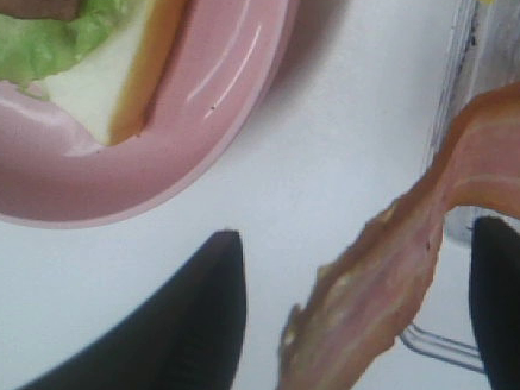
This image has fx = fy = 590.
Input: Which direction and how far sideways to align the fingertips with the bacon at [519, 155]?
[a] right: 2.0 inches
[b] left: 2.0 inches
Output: [a]
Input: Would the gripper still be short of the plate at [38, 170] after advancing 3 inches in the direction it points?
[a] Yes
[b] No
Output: [a]
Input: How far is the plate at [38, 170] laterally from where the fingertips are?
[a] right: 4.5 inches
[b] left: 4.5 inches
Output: [b]
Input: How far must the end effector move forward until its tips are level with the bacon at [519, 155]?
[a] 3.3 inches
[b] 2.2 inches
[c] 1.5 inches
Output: [b]
